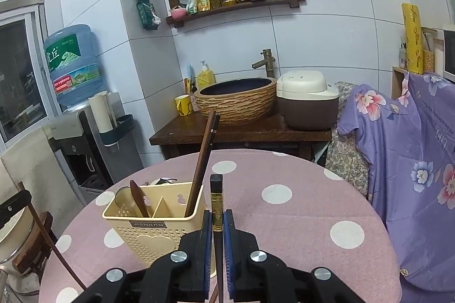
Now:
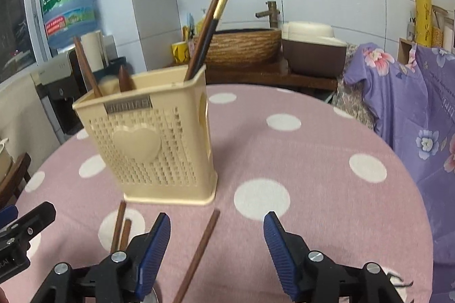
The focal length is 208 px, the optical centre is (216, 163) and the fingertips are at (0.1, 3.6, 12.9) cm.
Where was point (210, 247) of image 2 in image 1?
out of view
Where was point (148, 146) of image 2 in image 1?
[165, 246]
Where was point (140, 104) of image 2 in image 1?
[157, 225]
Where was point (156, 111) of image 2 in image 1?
[169, 229]
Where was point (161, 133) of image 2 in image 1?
[174, 240]
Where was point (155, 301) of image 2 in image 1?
out of view
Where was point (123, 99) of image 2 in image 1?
[144, 221]
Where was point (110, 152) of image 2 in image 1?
[136, 245]
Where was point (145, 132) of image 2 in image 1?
[162, 238]
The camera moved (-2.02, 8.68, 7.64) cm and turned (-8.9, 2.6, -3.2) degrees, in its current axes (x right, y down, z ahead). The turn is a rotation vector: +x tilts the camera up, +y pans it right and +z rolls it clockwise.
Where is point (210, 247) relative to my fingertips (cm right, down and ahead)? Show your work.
Same point in image 1: out of view, so can't triangulate
Depth ≈ 21.1 cm
Right of the camera ≈ -0.7 cm
Down from the camera ≈ 9.0 cm
Offset = (right, down, depth) - fingertips = (-0.7, 9.0, 21.1) - (0.1, 3.6, 12.9) = (-0.8, 5.4, 8.2) cm
Is that point where the fingertips would close? no
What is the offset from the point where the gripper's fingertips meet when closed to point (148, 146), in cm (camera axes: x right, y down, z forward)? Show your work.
Same point in image 1: (165, 246)
Lens distortion: too large to triangulate
Depth ≈ 20.3 cm
Right of the camera ≈ -7.0 cm
Down from the camera ≈ -1.8 cm
Offset = (right, down, depth) - fingertips = (-7.0, -1.8, 20.3) - (0.1, 3.6, 12.9) = (-7.1, -5.4, 7.4) cm
Is that point where the fingertips would close? no
